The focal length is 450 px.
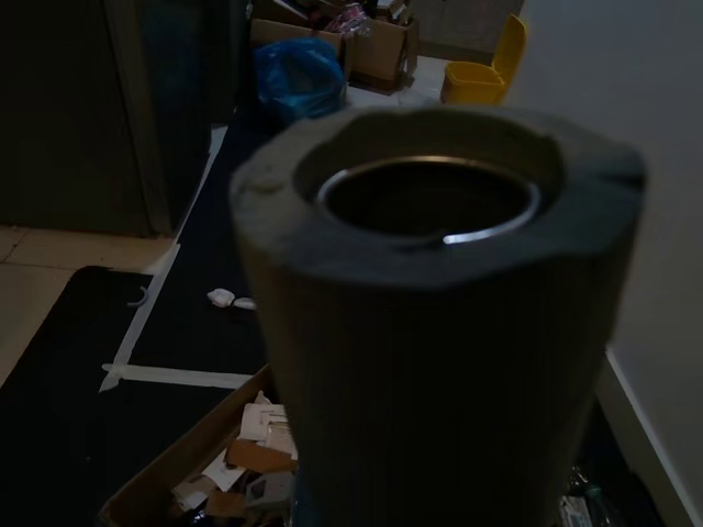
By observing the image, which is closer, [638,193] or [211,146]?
[638,193]

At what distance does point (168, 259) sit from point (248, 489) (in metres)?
0.58

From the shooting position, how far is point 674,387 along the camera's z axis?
74.7 centimetres

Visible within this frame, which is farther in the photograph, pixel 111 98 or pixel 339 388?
pixel 111 98

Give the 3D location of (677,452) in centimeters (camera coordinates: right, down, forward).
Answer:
(52.2, 31.2, 73.6)

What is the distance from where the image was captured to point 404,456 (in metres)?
0.07

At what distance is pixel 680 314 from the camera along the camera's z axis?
2.462ft

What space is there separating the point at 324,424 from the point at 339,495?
1.8cm

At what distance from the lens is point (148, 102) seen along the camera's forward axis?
808mm

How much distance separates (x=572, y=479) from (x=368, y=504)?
0.85 m

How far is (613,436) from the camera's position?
84.7 cm

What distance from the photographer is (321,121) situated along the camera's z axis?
0.09 m

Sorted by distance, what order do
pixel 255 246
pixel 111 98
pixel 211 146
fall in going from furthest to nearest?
pixel 211 146 > pixel 111 98 > pixel 255 246

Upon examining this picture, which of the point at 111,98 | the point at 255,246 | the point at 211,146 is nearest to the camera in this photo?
the point at 255,246

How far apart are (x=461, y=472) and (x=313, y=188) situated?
0.05 meters

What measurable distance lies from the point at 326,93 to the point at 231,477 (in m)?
1.15

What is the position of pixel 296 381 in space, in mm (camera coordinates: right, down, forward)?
(-9, 18, 67)

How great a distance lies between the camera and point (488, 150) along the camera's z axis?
80 mm

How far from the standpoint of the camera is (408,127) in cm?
8.4

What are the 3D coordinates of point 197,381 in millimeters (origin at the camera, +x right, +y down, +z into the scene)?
(-280, 217, 802)

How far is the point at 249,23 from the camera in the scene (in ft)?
4.67

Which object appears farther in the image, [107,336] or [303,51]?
[303,51]

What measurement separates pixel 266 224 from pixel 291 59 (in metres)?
1.46
